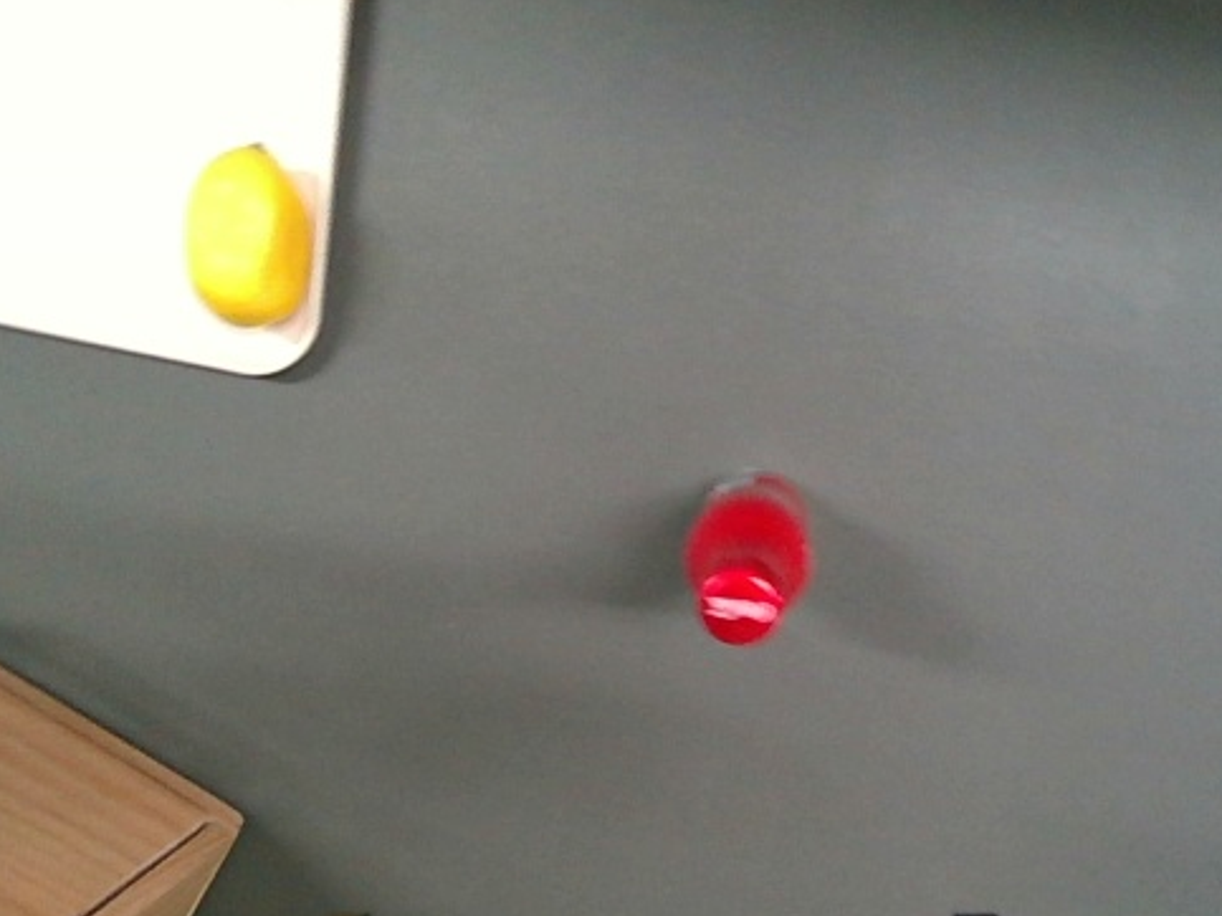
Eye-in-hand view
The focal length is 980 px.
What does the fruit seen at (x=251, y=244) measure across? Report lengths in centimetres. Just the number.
5.5
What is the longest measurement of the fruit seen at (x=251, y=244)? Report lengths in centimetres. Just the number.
7.9
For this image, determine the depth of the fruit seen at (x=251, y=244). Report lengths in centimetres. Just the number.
44.5
